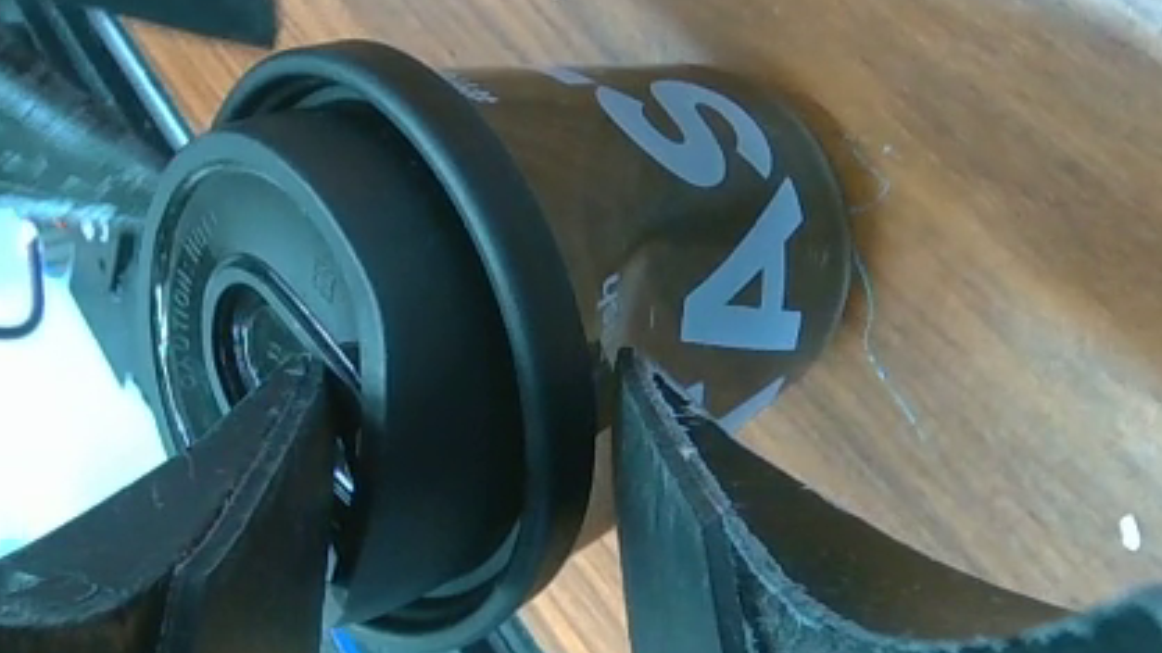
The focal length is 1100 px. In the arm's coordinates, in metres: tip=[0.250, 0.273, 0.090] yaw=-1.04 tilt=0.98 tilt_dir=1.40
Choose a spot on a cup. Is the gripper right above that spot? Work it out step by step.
Cup: at (718, 229)
Spot straight below the gripper: (829, 249)
Error right in the image: about 0.010 m (as if seen from straight overhead; perspective puts the point's pixel left of the landing spot)
Error up in the image: about 0.016 m
Image right, in the arm's axes = (cos(yaw), sin(yaw)) = (cos(-1.04), sin(-1.04)) = (0.506, -0.862)
Image up, in the arm's axes = (-sin(yaw), cos(yaw)) = (0.862, 0.506)
Move = error right * image right + error up * image up = 0.010 * (0.506, -0.862) + 0.016 * (0.862, 0.506) = (0.019, -0.001) m
New position = tip + move = (0.250, 0.273) + (0.019, -0.001) = (0.269, 0.272) m
Distance to move = sqrt(0.019^2 + (-0.001)^2) = 0.019 m
Lined up (within 0.02 m)? 0.019 < 0.02, so yes
